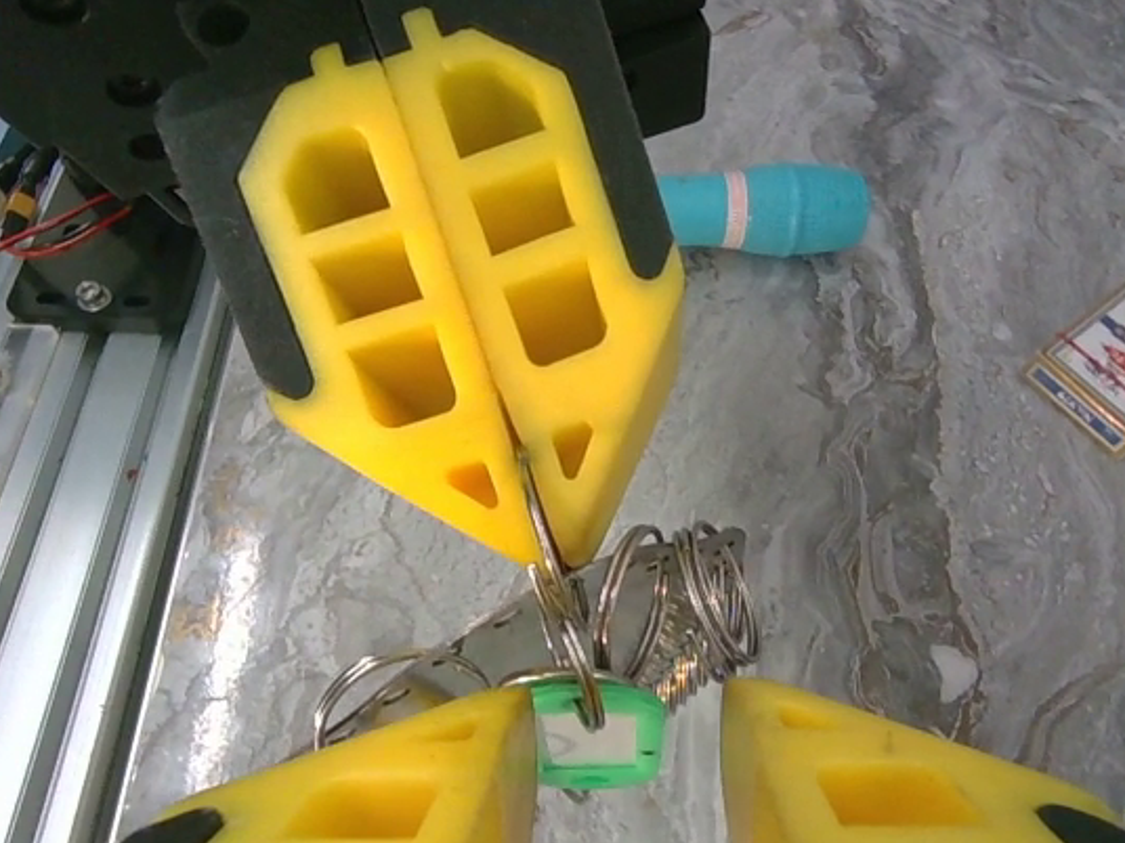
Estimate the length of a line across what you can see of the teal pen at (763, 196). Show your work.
True size ≈ 4.1 cm
Edge pixels: (763, 166), (763, 254)
Size in pixels = 254 - 166 = 88 px
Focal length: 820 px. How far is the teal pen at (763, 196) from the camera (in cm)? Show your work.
Depth = focal length * true size / size in pixels = 820 * 4.1 / 88 = 38.2 cm
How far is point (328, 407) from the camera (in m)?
0.093
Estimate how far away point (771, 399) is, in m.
0.370
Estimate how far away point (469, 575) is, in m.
0.311
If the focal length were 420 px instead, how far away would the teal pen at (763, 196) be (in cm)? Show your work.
Depth = focal length * true size / size in pixels = 420 * 4.1 / 88 = 19.6 cm
